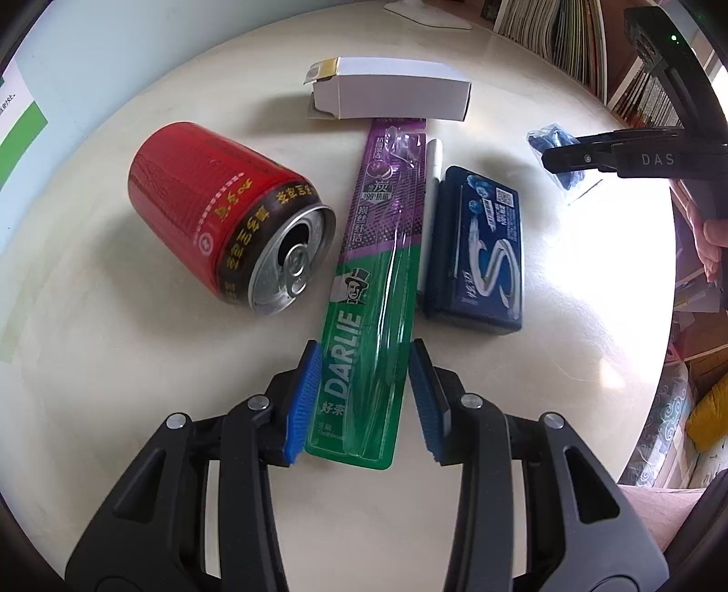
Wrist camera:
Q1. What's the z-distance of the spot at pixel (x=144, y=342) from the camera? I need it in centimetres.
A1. Around 12.6 centimetres

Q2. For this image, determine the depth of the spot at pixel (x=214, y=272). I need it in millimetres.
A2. Around 90 millimetres

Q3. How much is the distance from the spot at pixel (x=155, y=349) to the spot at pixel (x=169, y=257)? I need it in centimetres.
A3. Around 5.8 centimetres

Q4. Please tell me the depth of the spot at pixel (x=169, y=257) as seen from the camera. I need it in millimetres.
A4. Around 145 millimetres

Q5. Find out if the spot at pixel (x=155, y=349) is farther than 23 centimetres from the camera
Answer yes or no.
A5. No

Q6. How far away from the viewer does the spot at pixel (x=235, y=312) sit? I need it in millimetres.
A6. Around 136 millimetres

